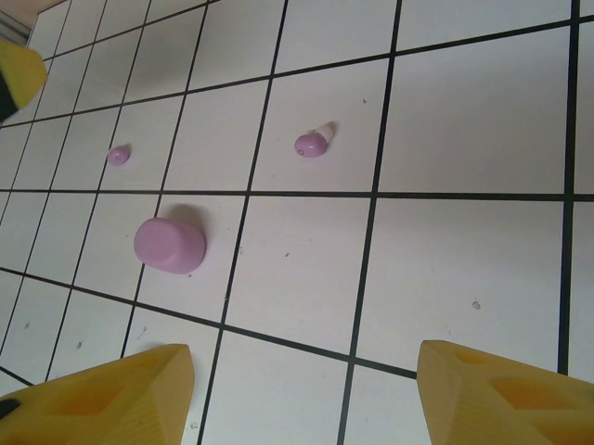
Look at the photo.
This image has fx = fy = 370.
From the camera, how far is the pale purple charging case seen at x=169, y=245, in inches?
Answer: 10.7
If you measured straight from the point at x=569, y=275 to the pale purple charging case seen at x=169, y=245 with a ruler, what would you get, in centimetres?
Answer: 24.5
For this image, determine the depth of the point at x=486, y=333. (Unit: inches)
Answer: 7.2
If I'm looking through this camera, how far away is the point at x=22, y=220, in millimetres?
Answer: 448
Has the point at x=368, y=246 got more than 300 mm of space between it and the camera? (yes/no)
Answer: No
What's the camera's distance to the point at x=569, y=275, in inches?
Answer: 6.8
